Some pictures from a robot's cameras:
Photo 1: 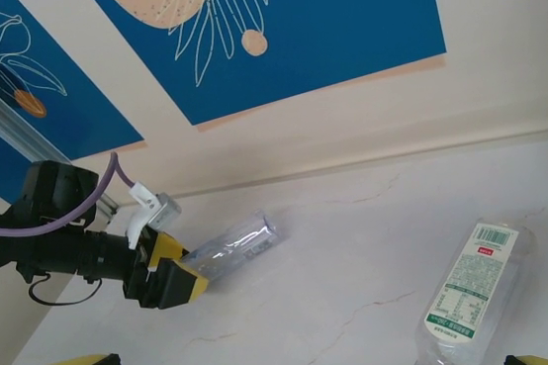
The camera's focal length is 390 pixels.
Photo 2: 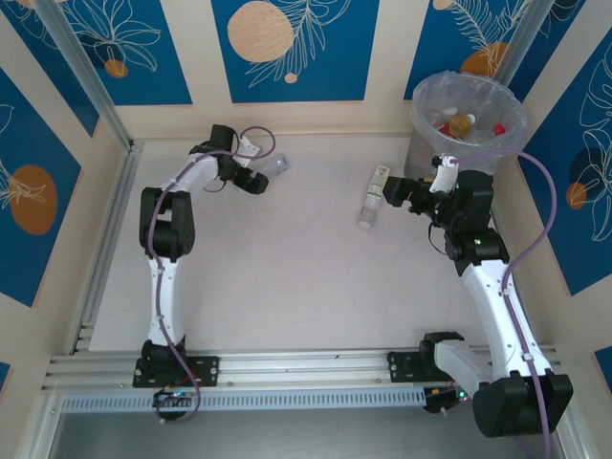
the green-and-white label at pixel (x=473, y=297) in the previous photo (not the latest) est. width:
1.5 inches
